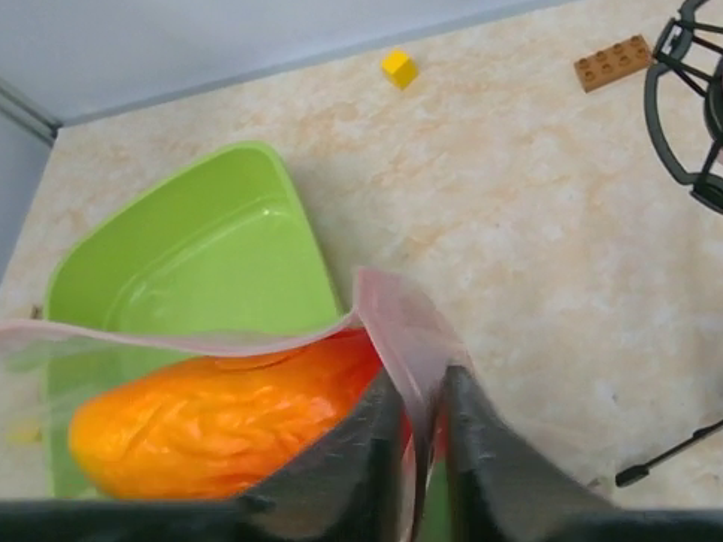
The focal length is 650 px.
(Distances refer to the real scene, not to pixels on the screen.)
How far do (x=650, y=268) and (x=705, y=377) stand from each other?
93 millimetres

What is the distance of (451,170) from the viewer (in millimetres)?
598

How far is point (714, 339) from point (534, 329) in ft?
0.432

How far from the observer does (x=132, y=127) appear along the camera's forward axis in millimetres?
868

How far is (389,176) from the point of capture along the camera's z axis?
631 millimetres

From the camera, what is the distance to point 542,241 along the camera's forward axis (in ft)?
1.714

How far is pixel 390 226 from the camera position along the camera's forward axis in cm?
60.4

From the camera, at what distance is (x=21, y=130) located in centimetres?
96.7

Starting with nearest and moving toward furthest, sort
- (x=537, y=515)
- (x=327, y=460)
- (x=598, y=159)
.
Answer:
(x=537, y=515)
(x=327, y=460)
(x=598, y=159)

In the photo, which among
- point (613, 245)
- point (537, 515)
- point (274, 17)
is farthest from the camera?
point (274, 17)

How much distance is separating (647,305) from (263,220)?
0.386 m

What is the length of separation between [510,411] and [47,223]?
0.654 meters

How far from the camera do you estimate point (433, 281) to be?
0.554m

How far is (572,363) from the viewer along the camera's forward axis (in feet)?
1.532

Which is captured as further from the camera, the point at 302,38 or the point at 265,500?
the point at 302,38

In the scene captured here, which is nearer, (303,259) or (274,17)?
(303,259)

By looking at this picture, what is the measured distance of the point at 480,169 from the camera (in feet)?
1.915

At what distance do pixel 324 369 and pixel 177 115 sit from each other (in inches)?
28.57

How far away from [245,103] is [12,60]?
0.326 metres

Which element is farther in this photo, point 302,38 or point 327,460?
point 302,38

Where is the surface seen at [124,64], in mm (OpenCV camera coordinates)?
(-291, -256, 851)

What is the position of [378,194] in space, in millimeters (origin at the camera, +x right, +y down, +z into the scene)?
(18, -73, 626)

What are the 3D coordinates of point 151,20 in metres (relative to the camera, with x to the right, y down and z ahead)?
(-0.235, -0.285, 0.774)
